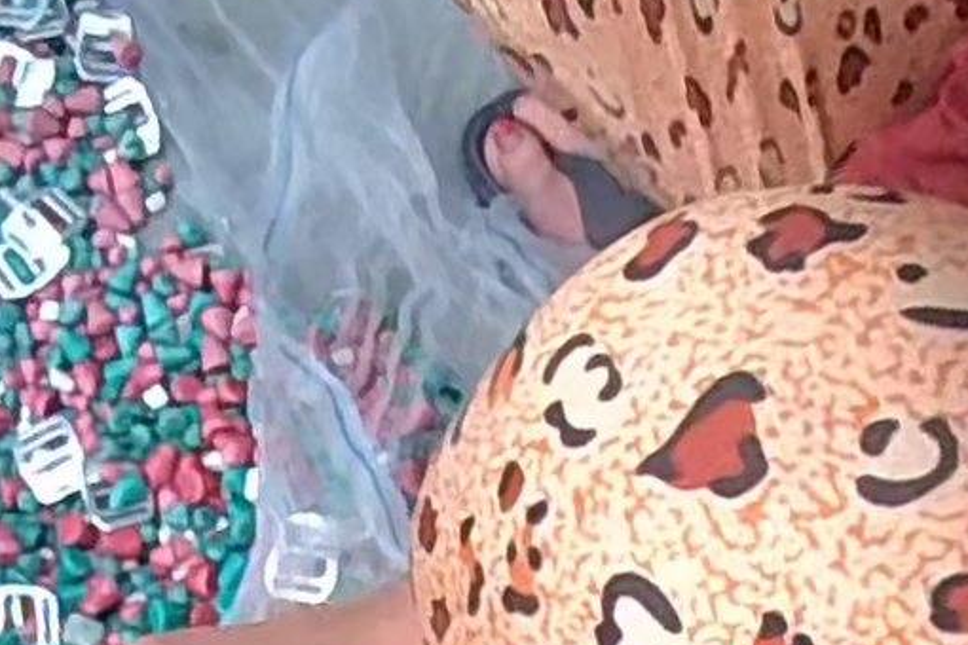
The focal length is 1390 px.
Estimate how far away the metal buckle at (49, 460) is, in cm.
63.5
